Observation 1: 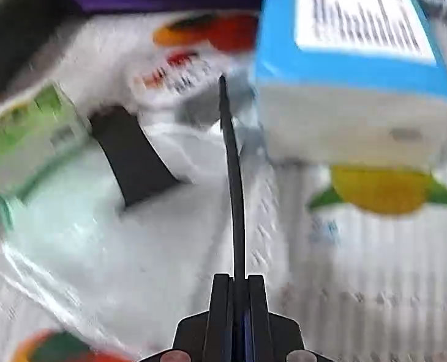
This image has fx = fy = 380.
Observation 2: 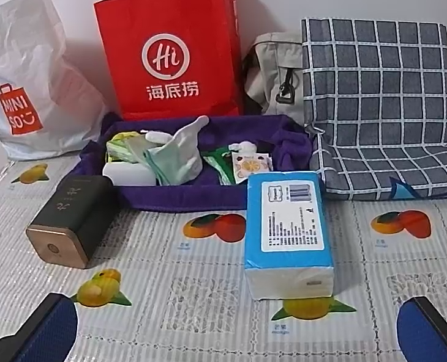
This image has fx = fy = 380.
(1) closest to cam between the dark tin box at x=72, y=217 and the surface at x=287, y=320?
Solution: The surface at x=287, y=320.
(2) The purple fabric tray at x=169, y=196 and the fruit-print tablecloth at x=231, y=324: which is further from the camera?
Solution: The purple fabric tray.
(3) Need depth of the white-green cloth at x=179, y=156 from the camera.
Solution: 56.5cm.
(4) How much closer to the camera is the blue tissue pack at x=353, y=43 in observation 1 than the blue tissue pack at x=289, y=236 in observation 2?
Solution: 23.5cm.
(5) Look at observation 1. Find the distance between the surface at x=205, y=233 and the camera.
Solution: 16.5cm.
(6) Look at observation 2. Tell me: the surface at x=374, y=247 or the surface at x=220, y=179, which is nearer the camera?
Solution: The surface at x=374, y=247.
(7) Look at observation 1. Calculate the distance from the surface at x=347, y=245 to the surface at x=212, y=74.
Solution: 11.8cm.
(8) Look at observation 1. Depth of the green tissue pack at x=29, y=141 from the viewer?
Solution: 16.3cm.
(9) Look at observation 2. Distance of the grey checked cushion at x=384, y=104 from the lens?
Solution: 56.7cm.
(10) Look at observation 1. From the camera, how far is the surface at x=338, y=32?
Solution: 15.6cm.
